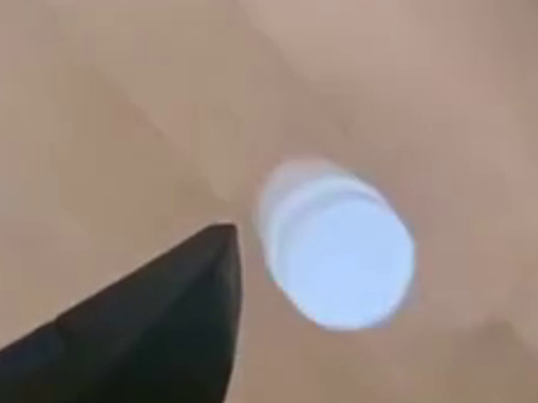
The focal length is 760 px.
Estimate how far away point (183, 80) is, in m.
0.26
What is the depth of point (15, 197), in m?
0.25
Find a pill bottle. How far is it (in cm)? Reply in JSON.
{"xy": [338, 244], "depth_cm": 21.5}
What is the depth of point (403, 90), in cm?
27.9
